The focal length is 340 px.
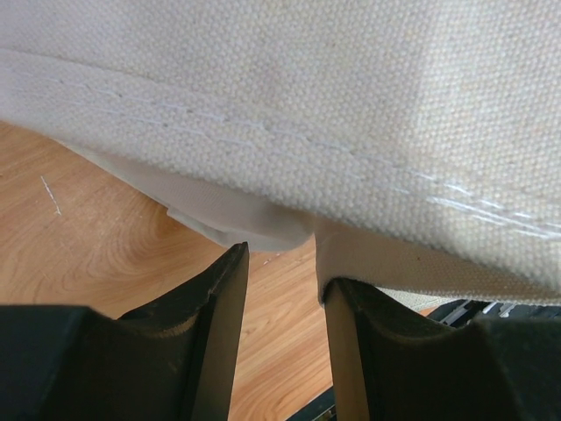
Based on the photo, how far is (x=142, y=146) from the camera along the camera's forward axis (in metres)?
0.074

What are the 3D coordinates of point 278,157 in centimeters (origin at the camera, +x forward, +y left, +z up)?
(7.1, 0.2, 1.2)

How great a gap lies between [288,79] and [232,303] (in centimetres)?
6.9

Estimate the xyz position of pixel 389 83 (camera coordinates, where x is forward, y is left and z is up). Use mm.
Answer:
(73, -22, 28)

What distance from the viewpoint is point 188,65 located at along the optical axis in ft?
0.254

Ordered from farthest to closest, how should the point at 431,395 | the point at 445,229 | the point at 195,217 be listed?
the point at 195,217, the point at 445,229, the point at 431,395

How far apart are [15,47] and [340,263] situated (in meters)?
0.107

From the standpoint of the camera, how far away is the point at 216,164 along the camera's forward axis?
0.072 metres

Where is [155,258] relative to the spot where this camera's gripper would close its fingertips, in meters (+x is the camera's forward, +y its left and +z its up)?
(0.049, 0.075, -0.007)

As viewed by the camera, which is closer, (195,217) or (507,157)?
(507,157)

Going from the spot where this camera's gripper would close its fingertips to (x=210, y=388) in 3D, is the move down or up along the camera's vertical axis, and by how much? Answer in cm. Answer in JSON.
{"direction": "down", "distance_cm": 2.3}

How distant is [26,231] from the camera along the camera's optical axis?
172 mm

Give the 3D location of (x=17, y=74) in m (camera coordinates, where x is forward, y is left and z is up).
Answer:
(0.080, 0.064, 0.033)

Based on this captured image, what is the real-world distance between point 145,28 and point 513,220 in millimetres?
91

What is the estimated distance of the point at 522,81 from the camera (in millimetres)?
72

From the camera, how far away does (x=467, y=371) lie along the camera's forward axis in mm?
36

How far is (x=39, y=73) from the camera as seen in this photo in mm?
79

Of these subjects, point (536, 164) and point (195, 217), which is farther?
point (195, 217)

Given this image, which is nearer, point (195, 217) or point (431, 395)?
point (431, 395)

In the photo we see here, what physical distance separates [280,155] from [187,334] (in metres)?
0.039

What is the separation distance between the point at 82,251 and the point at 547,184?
20.1 centimetres

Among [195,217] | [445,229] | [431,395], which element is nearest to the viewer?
[431,395]

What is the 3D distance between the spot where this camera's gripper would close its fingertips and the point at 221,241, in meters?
0.069

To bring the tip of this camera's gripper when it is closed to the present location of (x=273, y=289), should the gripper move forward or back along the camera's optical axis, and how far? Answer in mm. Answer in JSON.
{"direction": "forward", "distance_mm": 81}

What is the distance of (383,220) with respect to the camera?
0.069 metres

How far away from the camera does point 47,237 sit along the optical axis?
0.176 metres

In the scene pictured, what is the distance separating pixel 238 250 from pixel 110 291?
103mm
